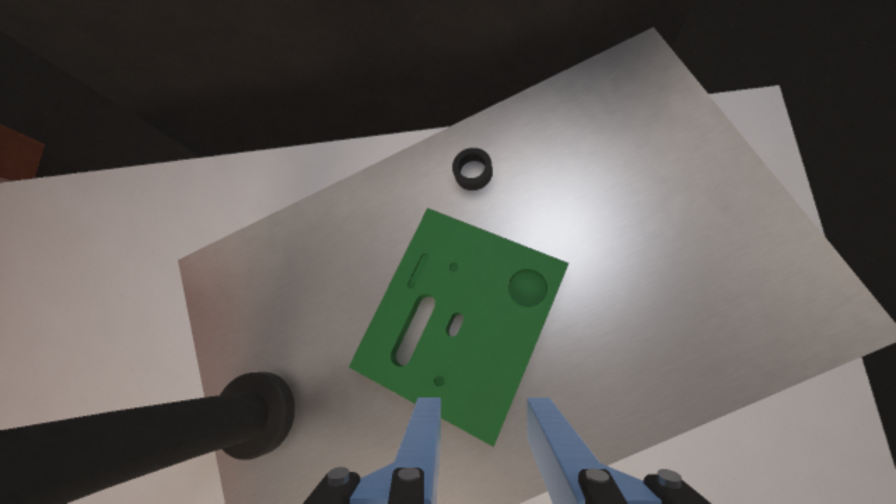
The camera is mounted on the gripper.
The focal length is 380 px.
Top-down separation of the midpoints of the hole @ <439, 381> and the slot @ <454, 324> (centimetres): 5.9
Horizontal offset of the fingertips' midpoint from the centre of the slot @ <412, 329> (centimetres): 11.0
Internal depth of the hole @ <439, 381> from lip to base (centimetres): 0.5
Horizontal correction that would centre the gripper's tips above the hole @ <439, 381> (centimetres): 6.9
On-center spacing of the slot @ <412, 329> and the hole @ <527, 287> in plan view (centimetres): 13.0
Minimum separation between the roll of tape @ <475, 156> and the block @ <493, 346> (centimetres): 4.4
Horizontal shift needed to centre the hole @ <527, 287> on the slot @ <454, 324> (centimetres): 8.6
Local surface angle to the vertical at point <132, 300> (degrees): 90
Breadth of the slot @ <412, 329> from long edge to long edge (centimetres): 2.2
